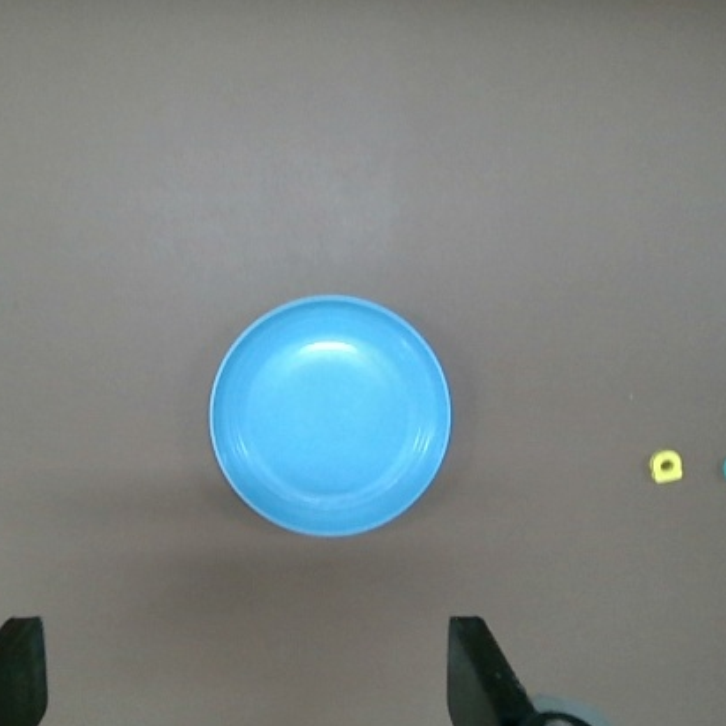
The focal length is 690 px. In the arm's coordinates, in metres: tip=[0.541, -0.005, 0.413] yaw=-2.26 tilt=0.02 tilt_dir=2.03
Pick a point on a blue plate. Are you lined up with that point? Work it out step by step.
Blue plate: at (331, 401)
Going straight down, the gripper lands at: (284, 394)
Error right in the image: about 0.040 m
Error up in the image: about -0.007 m
Image right, in the arm's axes = (cos(yaw), sin(yaw)) = (cos(-2.26), sin(-2.26)) = (-0.636, -0.772)
Image up, in the arm's axes = (-sin(yaw), cos(yaw)) = (0.772, -0.636)
Move = error right * image right + error up * image up = 0.040 * (-0.636, -0.772) + (-0.007) * (0.772, -0.636) = (-0.031, -0.026) m
Goal = tip + move = (0.541, -0.005) + (-0.031, -0.026) = (0.510, -0.031) m
Length of the move = sqrt((-0.031)^2 + (-0.026)^2) = 0.040 m
Lined up (within 0.02 m)? 0.040 >= 0.02, so no
